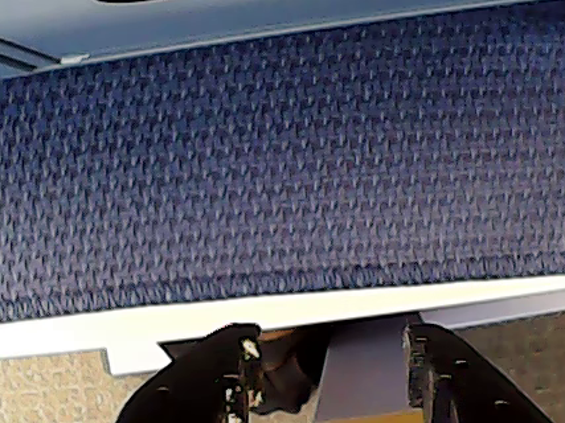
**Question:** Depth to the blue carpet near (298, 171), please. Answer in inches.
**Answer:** Approximately 10.6 inches

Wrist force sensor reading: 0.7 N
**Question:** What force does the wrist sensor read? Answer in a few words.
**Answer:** 0.7 N

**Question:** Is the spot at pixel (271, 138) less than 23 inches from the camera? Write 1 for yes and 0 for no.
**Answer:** 1

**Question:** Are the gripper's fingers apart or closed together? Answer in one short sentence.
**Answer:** The gripper's fingers are apart.

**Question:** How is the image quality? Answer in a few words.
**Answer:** Grainy and oversharpened

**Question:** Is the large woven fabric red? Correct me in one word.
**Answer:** Blue

